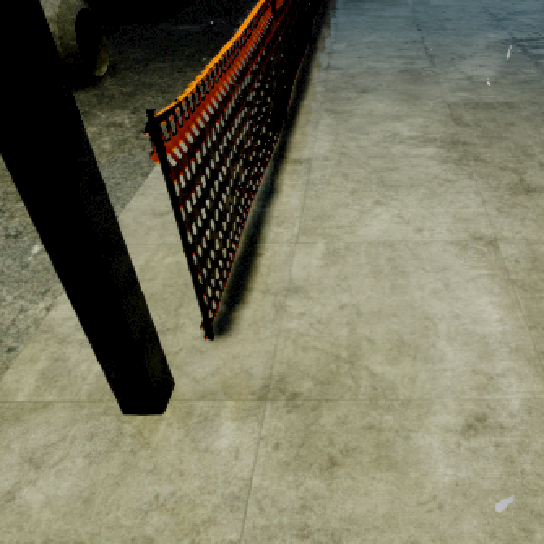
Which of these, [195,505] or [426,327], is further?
[426,327]

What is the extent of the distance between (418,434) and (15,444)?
1.64 metres

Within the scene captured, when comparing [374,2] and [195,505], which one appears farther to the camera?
[374,2]

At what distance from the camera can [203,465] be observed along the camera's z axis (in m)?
2.08

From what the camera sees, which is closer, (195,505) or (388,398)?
(195,505)

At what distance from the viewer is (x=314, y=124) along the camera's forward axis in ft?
15.9

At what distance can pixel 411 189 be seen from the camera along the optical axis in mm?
3677

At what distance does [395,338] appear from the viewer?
8.16ft

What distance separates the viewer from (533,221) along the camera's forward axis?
10.4 feet

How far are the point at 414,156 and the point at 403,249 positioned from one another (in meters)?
1.34

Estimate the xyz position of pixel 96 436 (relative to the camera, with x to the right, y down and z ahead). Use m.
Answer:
(-0.70, 0.68, 2.28)

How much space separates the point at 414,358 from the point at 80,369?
1574 mm

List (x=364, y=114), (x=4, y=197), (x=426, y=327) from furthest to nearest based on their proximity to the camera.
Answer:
(x=364, y=114) > (x=4, y=197) > (x=426, y=327)

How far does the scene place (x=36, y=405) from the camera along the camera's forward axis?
8.12ft

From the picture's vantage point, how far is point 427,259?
2.98 meters

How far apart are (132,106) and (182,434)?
15.6ft

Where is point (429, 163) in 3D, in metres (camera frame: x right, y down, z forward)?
(1.27, -0.86, 3.98)

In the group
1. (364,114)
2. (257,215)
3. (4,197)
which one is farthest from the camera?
(364,114)

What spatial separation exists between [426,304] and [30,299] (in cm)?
234

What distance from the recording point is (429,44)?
6.82 meters

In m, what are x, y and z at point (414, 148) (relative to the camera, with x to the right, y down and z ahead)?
(1.21, -1.03, 4.23)

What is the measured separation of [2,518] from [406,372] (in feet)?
5.41

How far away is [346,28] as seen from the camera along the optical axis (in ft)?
25.8
